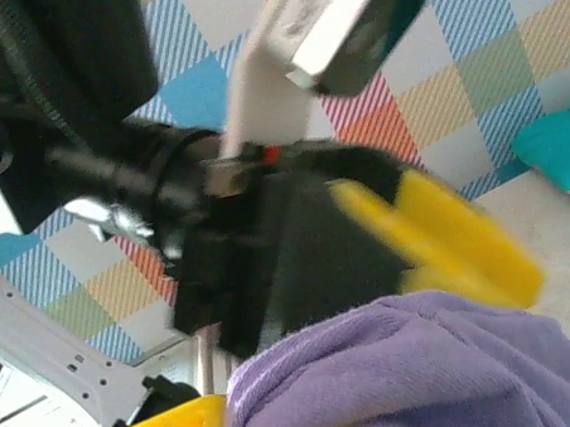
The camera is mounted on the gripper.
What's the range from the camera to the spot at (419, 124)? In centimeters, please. Roughly 70.1 centimeters
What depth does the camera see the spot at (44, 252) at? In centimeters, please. Roughly 68.2 centimeters
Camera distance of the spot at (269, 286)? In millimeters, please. Roughly 141 millimeters
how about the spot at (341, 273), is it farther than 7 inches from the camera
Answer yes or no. No
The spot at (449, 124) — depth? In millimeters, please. Roughly 709 millimeters
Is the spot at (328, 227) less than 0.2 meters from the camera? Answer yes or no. Yes
